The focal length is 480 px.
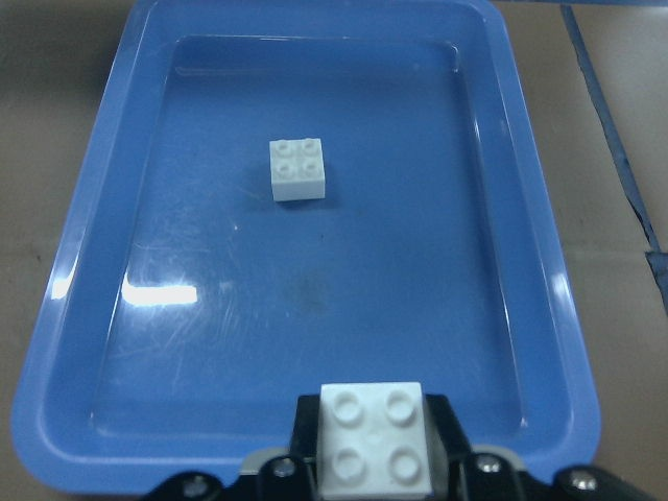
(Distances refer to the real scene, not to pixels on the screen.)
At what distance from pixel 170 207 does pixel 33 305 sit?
0.304 ft

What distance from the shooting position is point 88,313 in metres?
0.252

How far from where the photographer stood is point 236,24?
0.366 metres

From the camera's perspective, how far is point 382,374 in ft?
0.832

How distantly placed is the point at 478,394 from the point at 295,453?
0.518ft

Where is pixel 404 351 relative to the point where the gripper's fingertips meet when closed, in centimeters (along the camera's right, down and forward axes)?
(2.4, -0.4, 10.0)

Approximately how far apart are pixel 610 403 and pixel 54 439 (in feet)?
0.879

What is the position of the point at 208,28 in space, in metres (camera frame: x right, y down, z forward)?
(-0.101, -0.167, 0.368)

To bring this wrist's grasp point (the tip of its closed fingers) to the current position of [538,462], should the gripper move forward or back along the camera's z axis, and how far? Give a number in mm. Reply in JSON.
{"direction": "forward", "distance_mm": 45}

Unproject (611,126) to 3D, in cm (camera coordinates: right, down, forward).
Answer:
(19.3, -8.6, 34.3)

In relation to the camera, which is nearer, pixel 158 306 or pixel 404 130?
pixel 158 306

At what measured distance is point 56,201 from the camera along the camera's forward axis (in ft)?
0.989

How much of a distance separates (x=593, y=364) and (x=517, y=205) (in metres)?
0.097

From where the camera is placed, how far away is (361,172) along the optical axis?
0.316 metres

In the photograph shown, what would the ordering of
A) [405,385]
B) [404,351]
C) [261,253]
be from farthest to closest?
[261,253] > [404,351] > [405,385]

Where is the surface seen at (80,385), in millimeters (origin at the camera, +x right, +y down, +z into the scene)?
(-128, 68, 238)

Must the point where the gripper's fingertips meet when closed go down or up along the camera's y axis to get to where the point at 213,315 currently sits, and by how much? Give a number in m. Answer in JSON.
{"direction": "up", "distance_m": 0.022}

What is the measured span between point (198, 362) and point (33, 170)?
177mm

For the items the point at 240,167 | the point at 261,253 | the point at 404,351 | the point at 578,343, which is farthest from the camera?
the point at 240,167

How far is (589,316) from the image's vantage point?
0.274m

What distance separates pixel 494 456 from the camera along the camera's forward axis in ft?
0.365

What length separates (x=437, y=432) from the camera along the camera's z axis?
0.416 feet

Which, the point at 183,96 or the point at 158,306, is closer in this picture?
the point at 158,306

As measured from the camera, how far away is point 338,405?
143mm

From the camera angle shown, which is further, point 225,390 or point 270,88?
point 270,88

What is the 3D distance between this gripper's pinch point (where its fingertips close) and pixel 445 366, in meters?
0.106

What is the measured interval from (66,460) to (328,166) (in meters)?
0.213
